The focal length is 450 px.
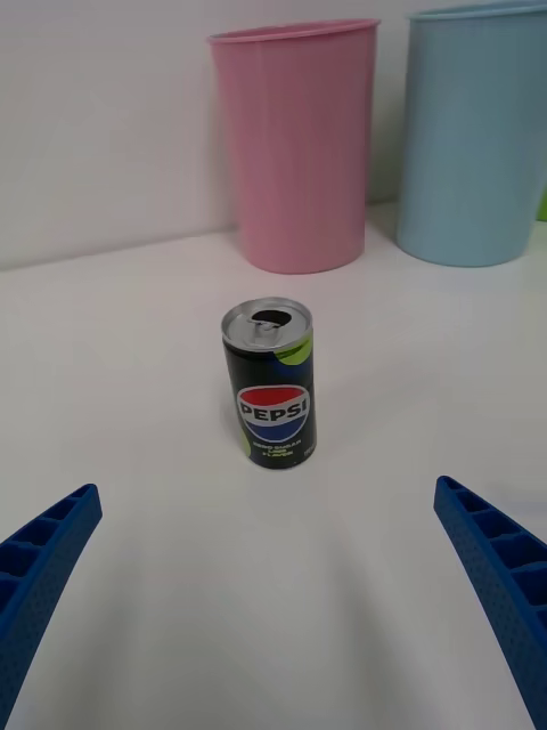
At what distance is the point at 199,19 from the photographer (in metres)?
0.478

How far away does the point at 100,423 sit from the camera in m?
0.348

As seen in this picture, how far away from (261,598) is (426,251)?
401 mm

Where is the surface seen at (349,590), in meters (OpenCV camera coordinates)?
(0.041, 0.118, 0.235)

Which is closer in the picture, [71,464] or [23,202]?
[71,464]

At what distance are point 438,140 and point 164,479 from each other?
393mm

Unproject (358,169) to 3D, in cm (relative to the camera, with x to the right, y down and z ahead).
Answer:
(8.8, -20.1, 45.3)

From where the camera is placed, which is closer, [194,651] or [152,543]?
[194,651]

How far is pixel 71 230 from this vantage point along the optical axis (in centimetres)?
57.6

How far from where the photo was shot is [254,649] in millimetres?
218

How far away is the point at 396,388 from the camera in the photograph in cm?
34.9

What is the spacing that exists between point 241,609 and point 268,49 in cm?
41.3

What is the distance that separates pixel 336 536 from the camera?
0.259 metres

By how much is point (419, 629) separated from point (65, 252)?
1.904 feet

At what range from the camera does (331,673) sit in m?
0.207

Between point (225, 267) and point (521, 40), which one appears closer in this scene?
point (521, 40)

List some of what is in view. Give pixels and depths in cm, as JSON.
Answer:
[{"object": "can", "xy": [270, 384], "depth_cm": 25.0}]

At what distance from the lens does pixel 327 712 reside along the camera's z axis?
19.6 cm
